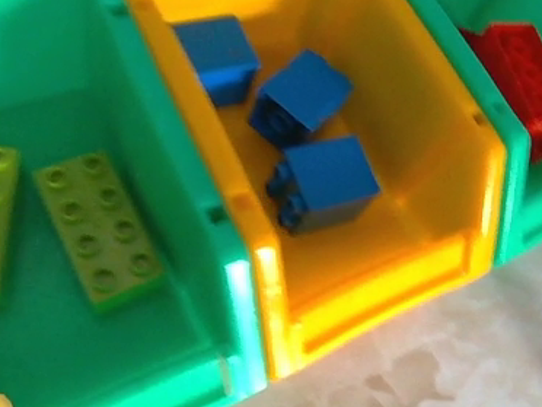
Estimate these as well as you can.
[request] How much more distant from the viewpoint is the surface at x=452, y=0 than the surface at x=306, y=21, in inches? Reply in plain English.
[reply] From the camera, the surface at x=452, y=0 is more distant than the surface at x=306, y=21 by 2.1 inches.
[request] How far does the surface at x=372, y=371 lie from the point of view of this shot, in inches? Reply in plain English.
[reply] The range from the camera to the surface at x=372, y=371 is 10.4 inches.
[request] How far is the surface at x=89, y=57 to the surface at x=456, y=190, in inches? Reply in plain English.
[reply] A string stretched from the surface at x=89, y=57 to the surface at x=456, y=190 would measure 6.9 inches.
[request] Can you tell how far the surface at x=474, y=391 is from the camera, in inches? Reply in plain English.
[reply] The camera's distance to the surface at x=474, y=391 comes out to 10.7 inches.
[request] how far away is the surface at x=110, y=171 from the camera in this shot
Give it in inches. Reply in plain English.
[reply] The range from the camera to the surface at x=110, y=171 is 9.9 inches.
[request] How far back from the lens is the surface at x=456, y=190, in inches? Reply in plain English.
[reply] From where the picture was taken, the surface at x=456, y=190 is about 10.1 inches away.
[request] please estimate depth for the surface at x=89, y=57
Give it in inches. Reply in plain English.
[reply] In this image, the depth of the surface at x=89, y=57 is roughly 10.2 inches.
